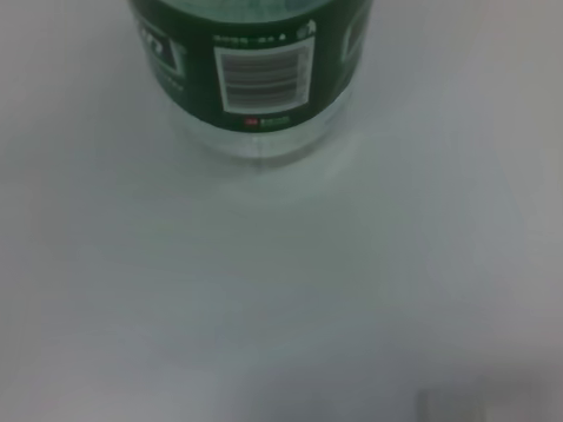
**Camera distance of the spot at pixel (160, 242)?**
8 in

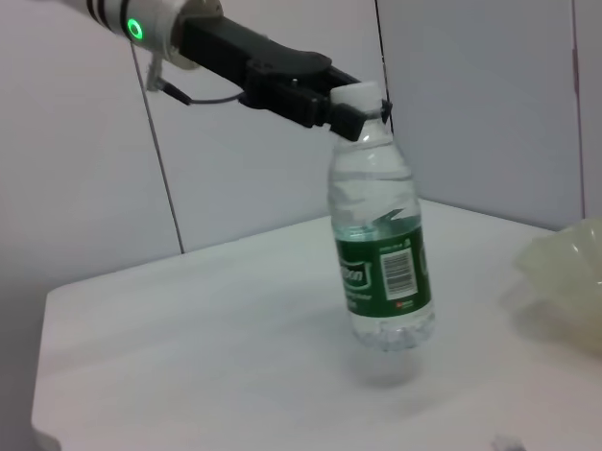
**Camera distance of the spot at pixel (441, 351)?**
19 in

